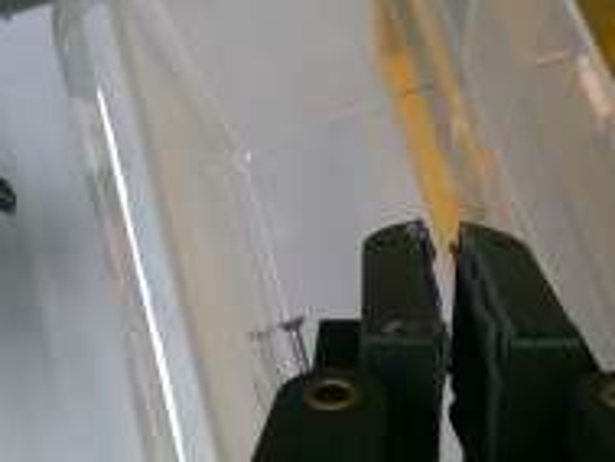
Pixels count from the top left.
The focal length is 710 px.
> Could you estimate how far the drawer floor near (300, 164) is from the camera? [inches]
16.8 inches
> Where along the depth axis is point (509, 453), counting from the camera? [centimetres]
7.4 centimetres
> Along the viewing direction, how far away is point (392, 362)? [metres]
0.075 metres
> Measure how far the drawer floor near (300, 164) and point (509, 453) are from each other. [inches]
14.2 inches
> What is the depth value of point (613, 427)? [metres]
0.062 metres
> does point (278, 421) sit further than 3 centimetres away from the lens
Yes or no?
yes
